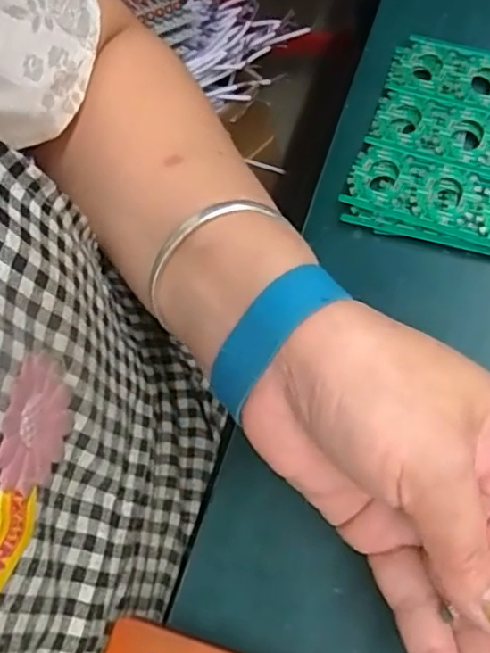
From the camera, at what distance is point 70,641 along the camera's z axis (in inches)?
9.08

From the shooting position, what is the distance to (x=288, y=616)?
0.881ft

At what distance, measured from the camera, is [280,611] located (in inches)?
10.62

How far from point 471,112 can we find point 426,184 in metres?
0.053

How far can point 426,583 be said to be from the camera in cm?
21.4

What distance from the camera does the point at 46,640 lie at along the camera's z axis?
223 mm

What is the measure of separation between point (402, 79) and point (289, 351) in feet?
0.708

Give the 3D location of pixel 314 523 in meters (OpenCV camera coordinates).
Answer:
(0.031, 0.079, 0.276)

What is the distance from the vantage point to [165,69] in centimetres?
29.5

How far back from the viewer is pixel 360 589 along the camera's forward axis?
26.7 centimetres

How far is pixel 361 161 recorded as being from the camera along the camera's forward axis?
0.322 m

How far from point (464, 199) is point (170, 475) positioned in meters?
0.197

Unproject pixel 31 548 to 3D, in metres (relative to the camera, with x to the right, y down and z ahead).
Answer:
(-0.062, 0.063, 0.204)

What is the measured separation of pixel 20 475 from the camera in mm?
193

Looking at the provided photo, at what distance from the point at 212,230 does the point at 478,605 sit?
0.149m

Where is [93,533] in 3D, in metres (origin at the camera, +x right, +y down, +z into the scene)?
(-0.052, 0.069, 0.238)

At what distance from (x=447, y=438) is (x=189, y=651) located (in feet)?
0.452
